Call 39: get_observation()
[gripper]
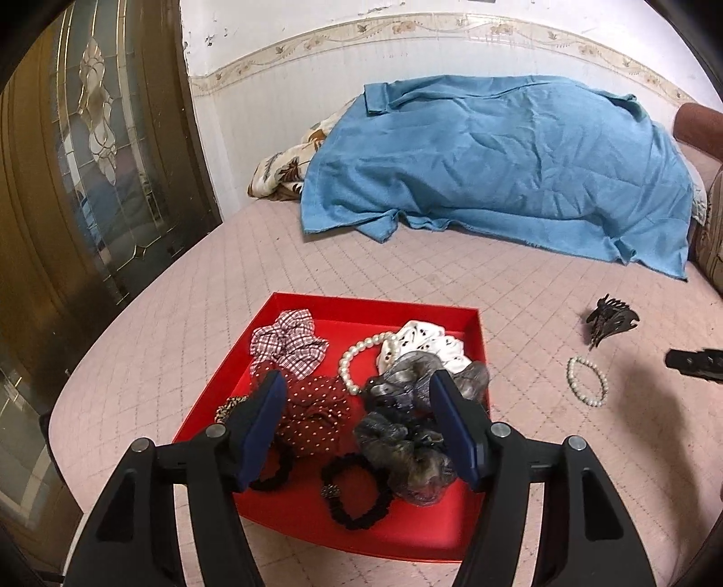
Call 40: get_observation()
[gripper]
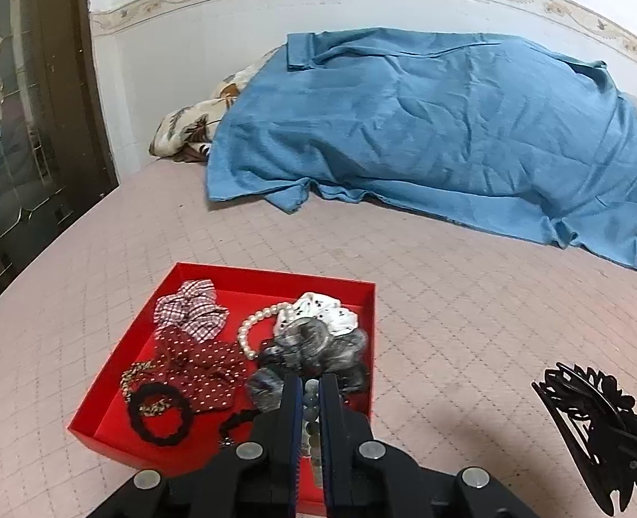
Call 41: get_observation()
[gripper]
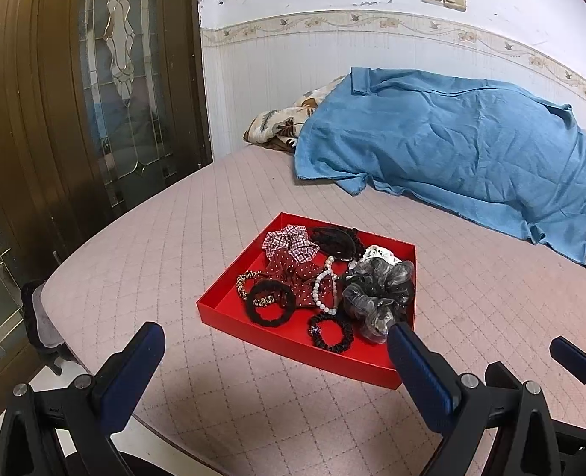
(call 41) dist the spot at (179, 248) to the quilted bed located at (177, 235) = 46 millimeters
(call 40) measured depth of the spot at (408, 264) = 448 millimeters
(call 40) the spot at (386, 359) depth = 313 millimeters
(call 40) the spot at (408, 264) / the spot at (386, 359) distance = 172 millimeters
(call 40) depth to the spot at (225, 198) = 550 millimeters
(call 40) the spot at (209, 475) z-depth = 63 millimeters
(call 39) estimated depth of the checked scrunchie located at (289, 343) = 261 millimeters
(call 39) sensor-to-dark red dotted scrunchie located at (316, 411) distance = 200 millimeters
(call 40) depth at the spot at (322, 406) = 96 millimeters
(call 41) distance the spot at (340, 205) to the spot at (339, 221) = 70 millimeters
